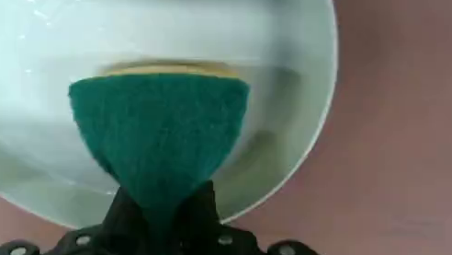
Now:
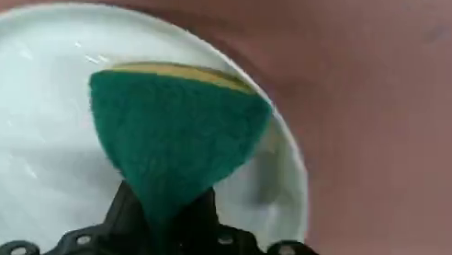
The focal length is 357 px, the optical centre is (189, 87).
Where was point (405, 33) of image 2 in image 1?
out of view
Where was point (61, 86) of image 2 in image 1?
out of view
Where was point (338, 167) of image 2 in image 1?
[370, 14]
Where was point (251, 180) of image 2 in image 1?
[267, 40]
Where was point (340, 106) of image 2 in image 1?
out of view
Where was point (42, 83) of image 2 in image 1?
out of view
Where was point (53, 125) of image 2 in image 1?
out of view
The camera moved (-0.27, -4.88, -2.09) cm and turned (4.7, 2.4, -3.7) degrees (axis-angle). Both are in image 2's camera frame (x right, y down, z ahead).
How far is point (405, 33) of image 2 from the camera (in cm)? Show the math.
In image 1: out of view, so can't triangulate
Depth ≈ 13.6 cm
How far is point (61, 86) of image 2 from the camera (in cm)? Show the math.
In image 1: out of view, so can't triangulate
Depth ≈ 16.0 cm
